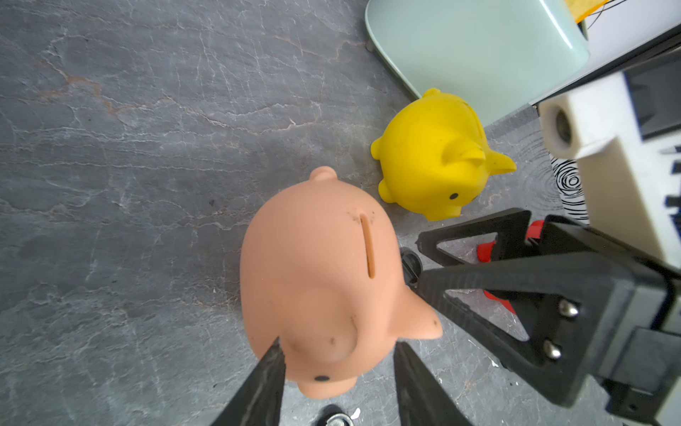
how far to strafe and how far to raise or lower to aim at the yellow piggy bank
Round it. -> right: 0.08 metres, then up: 0.04 metres
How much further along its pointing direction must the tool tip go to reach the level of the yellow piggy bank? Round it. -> 0.15 metres
